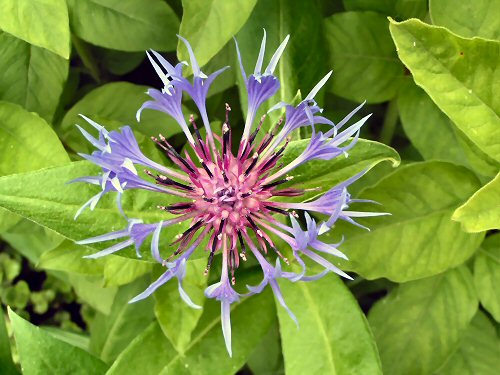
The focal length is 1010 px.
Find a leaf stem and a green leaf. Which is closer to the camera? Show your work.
Leaf stem: at (390, 122), depth ≈ 22.9 cm
Green leaf: at (411, 223), depth ≈ 18.7 cm
Comparison: 18.7 < 22.9
Answer: green leaf
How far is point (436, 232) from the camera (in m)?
0.187
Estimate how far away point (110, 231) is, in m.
0.171
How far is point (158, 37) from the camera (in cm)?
20.8
